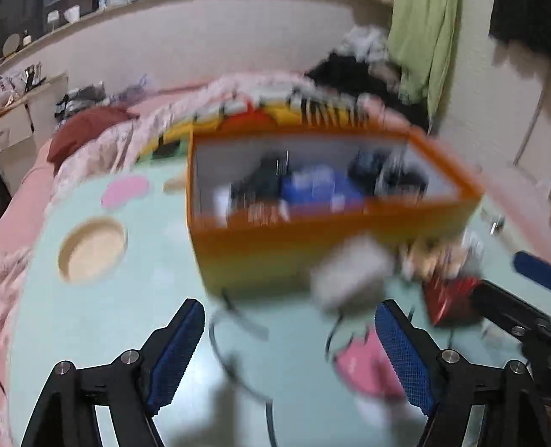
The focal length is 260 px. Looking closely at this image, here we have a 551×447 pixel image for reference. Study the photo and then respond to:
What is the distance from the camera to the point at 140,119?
0.78 meters

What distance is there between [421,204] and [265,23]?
4.386 ft

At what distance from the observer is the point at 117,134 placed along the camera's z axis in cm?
66.1

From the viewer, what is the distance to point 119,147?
2.055ft

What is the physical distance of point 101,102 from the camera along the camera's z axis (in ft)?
3.28

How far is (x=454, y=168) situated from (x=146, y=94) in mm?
1384

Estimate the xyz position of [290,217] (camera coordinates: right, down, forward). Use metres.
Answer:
(0.008, -0.003, 0.140)

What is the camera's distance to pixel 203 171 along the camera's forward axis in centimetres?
24.1

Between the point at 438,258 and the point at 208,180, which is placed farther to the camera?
the point at 208,180

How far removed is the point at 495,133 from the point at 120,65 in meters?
1.73

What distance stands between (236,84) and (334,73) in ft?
1.76

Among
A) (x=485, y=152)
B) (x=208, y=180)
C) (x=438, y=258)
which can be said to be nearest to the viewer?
(x=438, y=258)

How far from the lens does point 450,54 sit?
763 millimetres

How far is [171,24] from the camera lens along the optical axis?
93.1 cm

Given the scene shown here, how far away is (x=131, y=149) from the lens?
651mm

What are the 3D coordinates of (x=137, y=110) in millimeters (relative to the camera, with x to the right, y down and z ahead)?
(-627, -516, 985)

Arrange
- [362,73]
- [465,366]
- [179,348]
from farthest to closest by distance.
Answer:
[362,73] → [179,348] → [465,366]

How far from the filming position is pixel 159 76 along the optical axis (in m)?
1.11

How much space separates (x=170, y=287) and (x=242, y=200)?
101 millimetres

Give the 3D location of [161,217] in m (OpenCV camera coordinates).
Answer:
(-0.105, -0.007, 0.225)

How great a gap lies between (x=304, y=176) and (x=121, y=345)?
213 millimetres

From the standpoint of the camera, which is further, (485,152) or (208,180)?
(485,152)

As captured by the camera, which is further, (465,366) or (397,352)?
(397,352)
